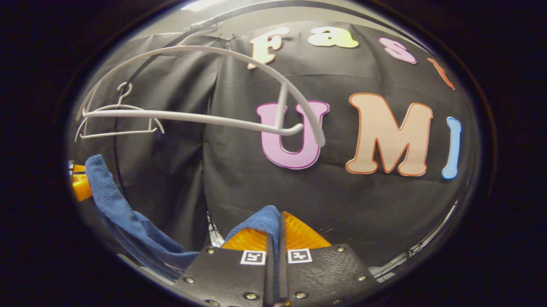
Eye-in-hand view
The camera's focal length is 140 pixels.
Range to point [164, 165]? Measure in centimetres. Format: JSON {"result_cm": 46.6}
Range to point [245, 251]? Measure in centimetres. Format: JSON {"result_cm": 6.2}
Range to point [186, 172]? Measure in centimetres. Format: JSON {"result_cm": 58.4}
Range to point [230, 209]? Measure in centimetres. Format: JSON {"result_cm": 61.4}
Range to point [245, 206]? Measure in centimetres. Format: JSON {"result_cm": 58.4}
Range to point [206, 93]? Measure in centimetres. Format: JSON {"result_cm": 60.1}
Estimate the camera's range to point [183, 183]. Measure in centimetres. Format: JSON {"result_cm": 56.8}
